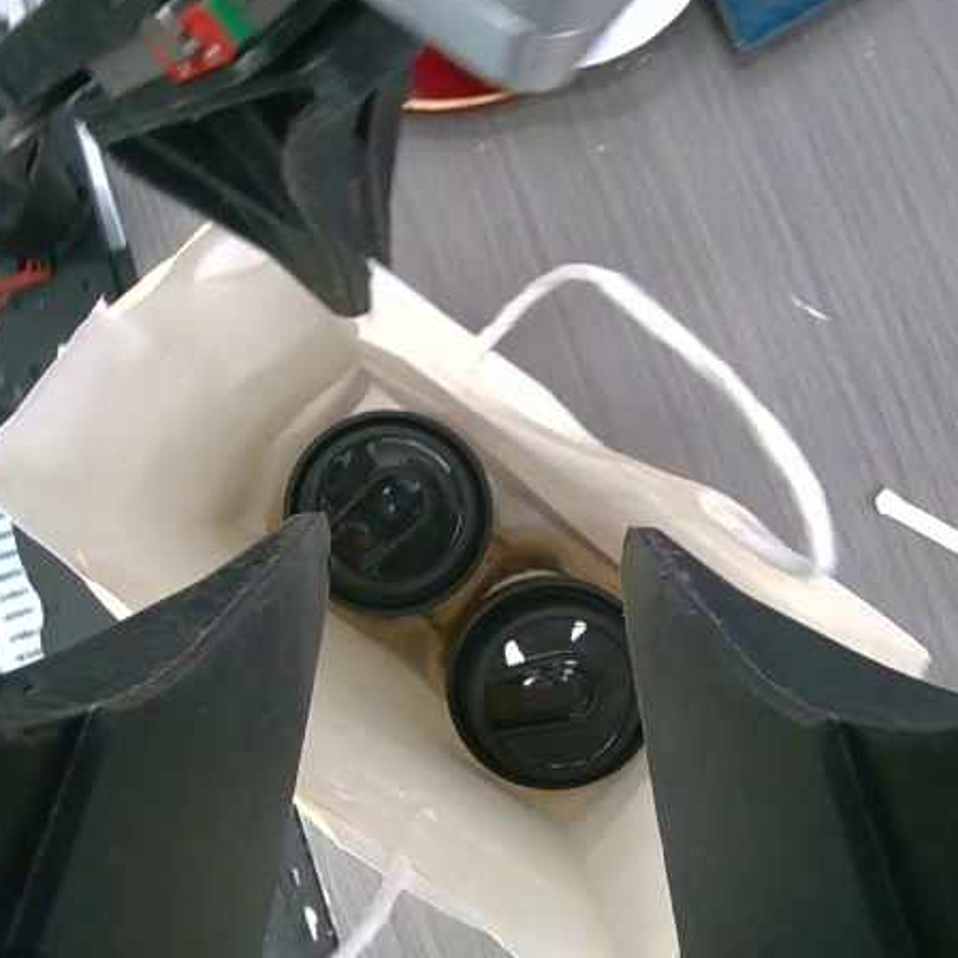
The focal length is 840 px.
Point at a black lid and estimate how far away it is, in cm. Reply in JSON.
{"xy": [538, 679], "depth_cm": 33.4}
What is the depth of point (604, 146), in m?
0.509
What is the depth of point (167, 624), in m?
0.095
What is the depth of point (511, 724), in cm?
33.3
